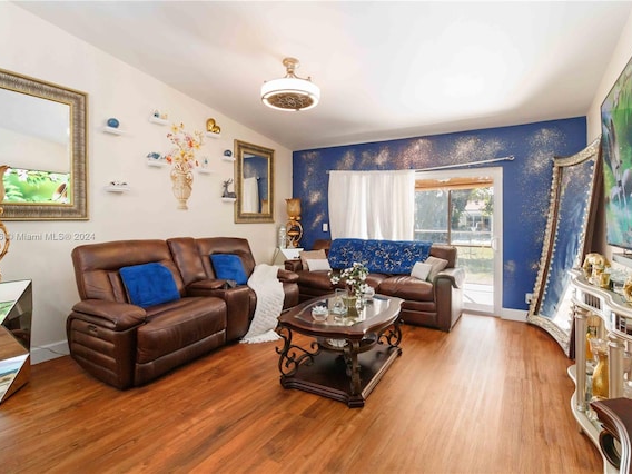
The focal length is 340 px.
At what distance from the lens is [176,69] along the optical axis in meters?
3.54

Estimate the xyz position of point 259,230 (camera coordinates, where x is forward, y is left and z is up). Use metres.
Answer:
(5.35, 0.90, 0.10)

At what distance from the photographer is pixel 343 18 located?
2.48m

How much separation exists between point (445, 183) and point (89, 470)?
15.6ft

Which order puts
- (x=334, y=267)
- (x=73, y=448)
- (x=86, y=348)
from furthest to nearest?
(x=334, y=267) → (x=86, y=348) → (x=73, y=448)

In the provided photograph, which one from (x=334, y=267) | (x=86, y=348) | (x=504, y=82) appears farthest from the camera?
(x=334, y=267)

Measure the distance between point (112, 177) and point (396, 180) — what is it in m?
3.64

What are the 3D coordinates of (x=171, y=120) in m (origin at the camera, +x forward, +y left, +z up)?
(3.97, 1.72, 1.38)

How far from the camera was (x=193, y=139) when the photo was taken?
423 centimetres

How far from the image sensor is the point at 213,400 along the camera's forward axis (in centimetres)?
231

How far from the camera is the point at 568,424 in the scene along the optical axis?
204 centimetres

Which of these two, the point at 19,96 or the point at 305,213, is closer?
the point at 19,96

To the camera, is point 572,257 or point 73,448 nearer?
point 73,448

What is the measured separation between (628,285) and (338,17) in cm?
239

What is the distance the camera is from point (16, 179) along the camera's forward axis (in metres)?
2.80

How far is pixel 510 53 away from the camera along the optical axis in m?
2.75

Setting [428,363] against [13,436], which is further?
[428,363]

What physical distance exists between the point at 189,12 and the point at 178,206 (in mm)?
2141

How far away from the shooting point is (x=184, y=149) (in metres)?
4.13

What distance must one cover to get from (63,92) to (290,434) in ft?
11.4

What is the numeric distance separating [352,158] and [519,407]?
4.09 m

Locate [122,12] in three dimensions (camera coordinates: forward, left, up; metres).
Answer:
(2.71, 1.58, 1.83)

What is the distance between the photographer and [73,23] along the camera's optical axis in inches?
115
